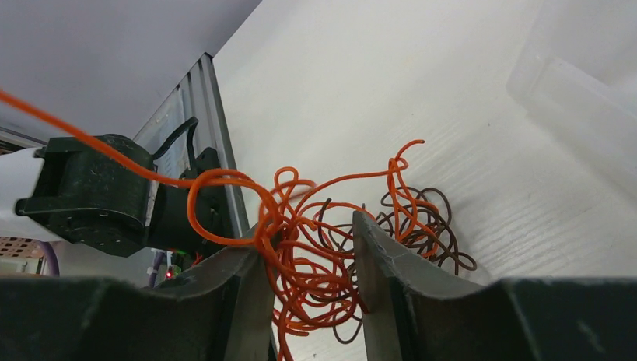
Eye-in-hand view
1. Hey, which is nearer the camera, the surface at (x=423, y=78) or the surface at (x=295, y=141)?
the surface at (x=423, y=78)
2. Estimate the distance between the camera and the surface at (x=530, y=57). (in cm) No need to be exact.
around 16 cm
3. The surface at (x=254, y=280) further away than the surface at (x=393, y=330)?
yep
